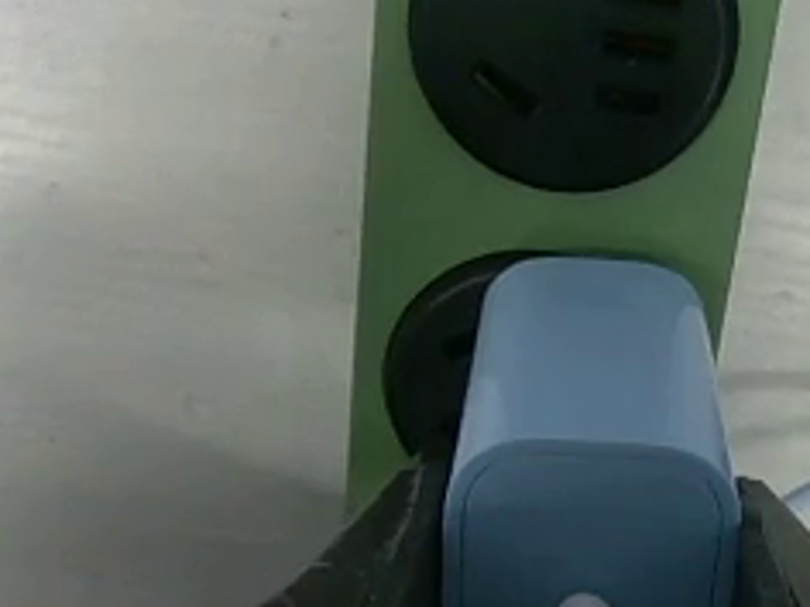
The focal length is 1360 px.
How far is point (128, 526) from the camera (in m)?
0.212
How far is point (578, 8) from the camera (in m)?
0.148
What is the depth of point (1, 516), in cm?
21.0
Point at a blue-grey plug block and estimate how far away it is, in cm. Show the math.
Pixel: (588, 485)
Opposite edges: (444, 518), (735, 529)
Size in pixels = sqrt((735 - 444)**2 + (529 - 518)**2) = 291 px
Physical size ~ 2.8 cm
Depth = focal length * physical size / size in pixels = 1360 * 2.8 / 291 = 13.1 cm
